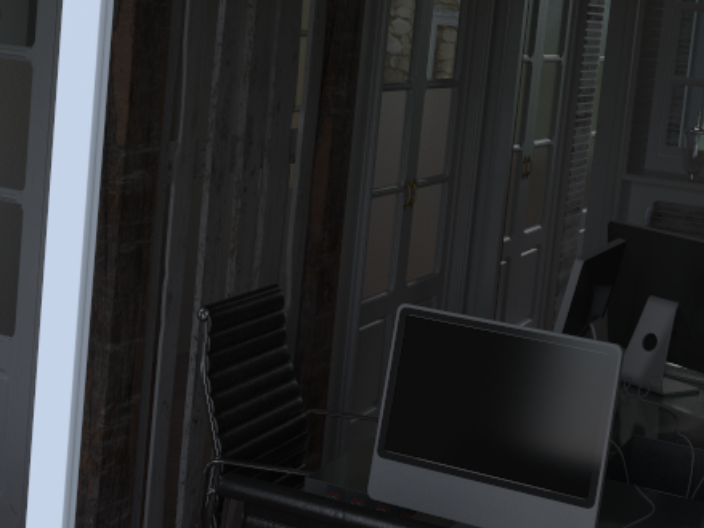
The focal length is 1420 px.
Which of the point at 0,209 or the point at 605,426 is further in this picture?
the point at 0,209

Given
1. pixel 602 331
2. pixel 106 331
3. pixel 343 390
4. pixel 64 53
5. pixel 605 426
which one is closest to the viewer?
pixel 64 53

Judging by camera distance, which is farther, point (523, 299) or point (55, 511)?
point (523, 299)

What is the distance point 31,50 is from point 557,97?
3920mm

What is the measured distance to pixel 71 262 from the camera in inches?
20.9

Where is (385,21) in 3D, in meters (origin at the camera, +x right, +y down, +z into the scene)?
(0.12, -0.87, 5.08)

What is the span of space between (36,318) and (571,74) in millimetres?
4138

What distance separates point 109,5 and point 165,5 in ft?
10.9

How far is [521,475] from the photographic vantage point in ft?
9.61

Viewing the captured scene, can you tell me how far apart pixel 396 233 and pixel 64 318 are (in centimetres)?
520

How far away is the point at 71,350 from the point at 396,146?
5084mm

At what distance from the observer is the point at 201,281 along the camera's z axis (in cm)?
430

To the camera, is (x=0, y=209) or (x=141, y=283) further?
(x=0, y=209)

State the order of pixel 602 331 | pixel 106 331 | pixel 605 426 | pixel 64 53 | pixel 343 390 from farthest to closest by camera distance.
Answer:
pixel 343 390 → pixel 602 331 → pixel 106 331 → pixel 605 426 → pixel 64 53

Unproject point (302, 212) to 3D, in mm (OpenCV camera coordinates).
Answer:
(-171, -177, 4861)

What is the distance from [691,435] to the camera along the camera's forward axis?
4.03 m

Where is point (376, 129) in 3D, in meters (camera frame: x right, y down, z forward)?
(0.09, -0.49, 5.16)

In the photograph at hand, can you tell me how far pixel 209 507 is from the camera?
3.72m

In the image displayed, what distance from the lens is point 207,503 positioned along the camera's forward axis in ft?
12.2

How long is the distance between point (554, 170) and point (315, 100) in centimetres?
304

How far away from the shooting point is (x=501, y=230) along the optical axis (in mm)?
6374

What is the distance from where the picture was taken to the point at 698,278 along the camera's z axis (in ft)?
14.3

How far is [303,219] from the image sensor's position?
192 inches
